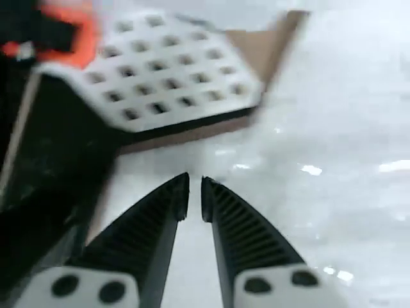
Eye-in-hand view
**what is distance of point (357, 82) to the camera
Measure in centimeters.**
Around 14.7 cm.

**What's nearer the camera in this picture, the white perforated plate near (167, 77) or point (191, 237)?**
I'd say the white perforated plate near (167, 77).

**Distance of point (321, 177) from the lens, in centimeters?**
I'd estimate 15.3 cm.

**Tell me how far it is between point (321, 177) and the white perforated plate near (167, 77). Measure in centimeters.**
Best guess: 9.4 cm.

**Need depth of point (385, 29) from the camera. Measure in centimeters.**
Estimated at 14.8 cm.

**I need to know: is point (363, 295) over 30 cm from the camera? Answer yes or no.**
No

